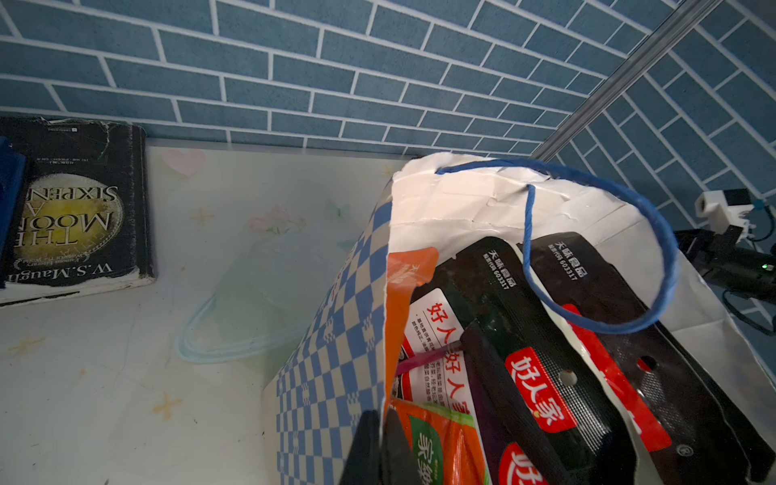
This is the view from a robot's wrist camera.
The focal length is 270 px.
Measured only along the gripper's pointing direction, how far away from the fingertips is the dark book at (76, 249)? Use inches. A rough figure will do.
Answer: About 8 in
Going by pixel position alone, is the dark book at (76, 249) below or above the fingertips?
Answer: Above
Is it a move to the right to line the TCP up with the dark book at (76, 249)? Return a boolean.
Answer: False
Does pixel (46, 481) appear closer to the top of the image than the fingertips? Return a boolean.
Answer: False
